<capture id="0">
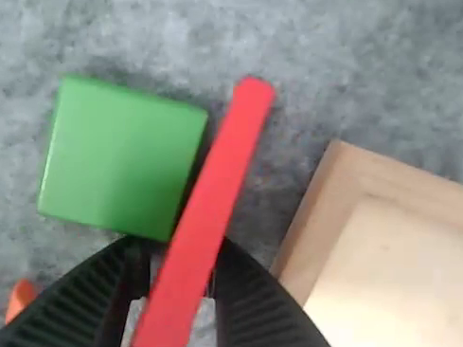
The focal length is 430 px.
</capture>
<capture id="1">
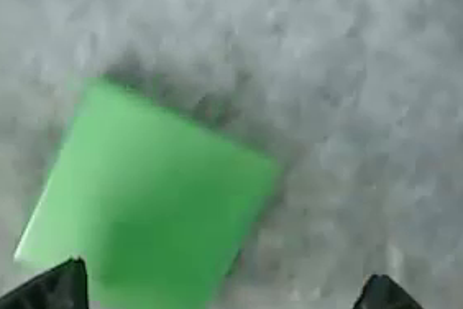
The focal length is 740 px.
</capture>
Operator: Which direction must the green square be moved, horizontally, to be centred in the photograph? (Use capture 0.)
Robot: Right
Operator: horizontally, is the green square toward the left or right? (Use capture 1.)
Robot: Left
